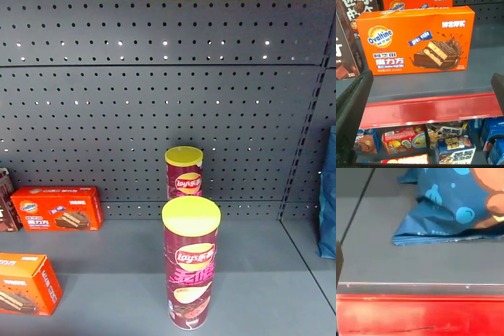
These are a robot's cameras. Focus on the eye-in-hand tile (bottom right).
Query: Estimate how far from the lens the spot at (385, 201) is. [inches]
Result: Depth: 14.0 inches.
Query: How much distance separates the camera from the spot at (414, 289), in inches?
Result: It's about 9.7 inches away.
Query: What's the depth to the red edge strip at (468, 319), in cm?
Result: Around 24.6 centimetres.
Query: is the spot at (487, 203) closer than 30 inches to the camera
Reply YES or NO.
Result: YES
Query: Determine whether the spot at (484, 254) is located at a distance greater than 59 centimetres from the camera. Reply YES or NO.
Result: NO
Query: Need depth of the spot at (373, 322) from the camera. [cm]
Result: 25.4 centimetres from the camera.
